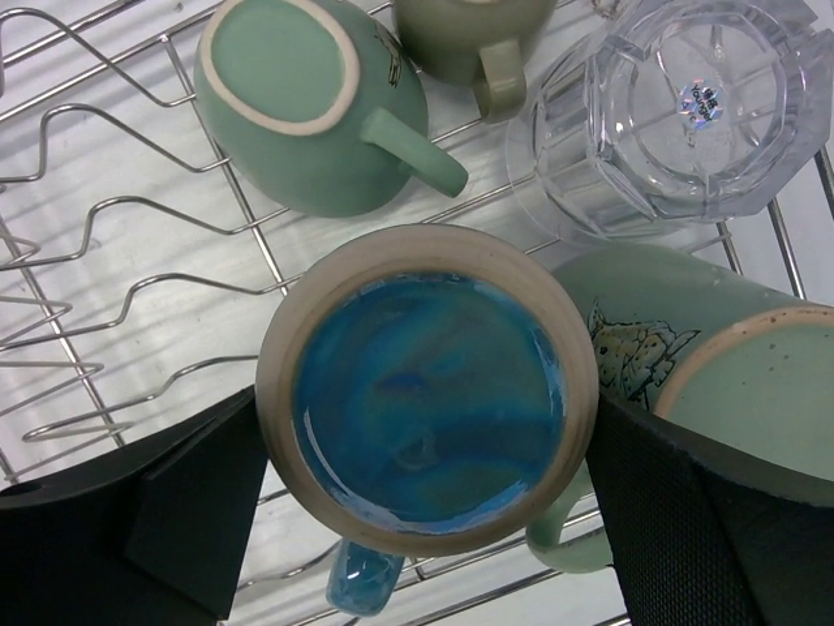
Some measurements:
> Give a pixel on the upturned blue mug, and its distance along the optical axis in cm.
(430, 393), 12 cm
> Give a pixel on a pale green mug, and its distance along the optical axis in cm.
(314, 118), 16 cm
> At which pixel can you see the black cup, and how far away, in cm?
I can't spot any black cup.
> Point to a small olive-brown cup, then give the depth in cm.
(469, 39), 17 cm
